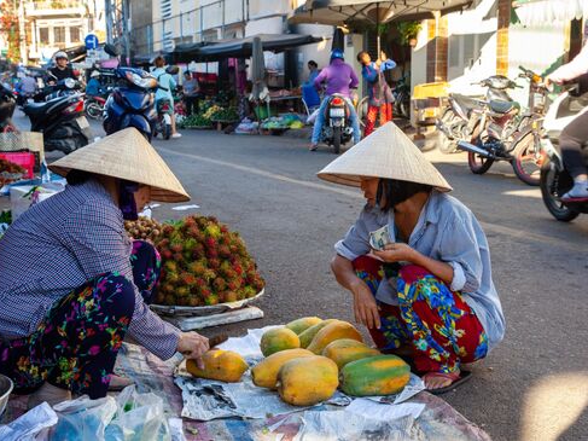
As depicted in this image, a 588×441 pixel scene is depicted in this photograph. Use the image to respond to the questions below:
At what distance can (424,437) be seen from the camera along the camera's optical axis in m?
2.85

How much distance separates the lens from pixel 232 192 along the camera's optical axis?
8852 millimetres

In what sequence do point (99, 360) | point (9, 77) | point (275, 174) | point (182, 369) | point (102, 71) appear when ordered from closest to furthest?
1. point (99, 360)
2. point (182, 369)
3. point (275, 174)
4. point (102, 71)
5. point (9, 77)

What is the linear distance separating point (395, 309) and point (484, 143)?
698 cm

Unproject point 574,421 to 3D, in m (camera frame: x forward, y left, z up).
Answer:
(3.06, -1.11, -0.79)

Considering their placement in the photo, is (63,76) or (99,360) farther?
(63,76)

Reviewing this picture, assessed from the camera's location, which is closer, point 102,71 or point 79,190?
point 79,190

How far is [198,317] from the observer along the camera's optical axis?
4.24m

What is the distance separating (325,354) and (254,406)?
18.3 inches

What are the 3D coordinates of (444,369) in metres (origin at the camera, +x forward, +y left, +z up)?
(3.35, -0.65, -0.64)

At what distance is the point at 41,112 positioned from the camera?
37.4 feet

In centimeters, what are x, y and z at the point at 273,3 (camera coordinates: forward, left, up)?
(2304, 61, 649)

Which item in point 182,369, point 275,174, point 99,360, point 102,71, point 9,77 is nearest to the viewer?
point 99,360

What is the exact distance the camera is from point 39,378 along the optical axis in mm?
2952

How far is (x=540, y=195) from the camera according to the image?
858 centimetres

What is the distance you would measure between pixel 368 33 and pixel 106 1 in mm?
36556

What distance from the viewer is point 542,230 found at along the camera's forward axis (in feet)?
21.8

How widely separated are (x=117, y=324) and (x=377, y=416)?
105cm

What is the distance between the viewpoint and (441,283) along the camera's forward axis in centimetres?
319

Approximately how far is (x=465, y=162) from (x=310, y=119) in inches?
140

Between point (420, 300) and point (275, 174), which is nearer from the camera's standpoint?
point (420, 300)

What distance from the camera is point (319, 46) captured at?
2023 centimetres

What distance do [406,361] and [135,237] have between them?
2.19 meters
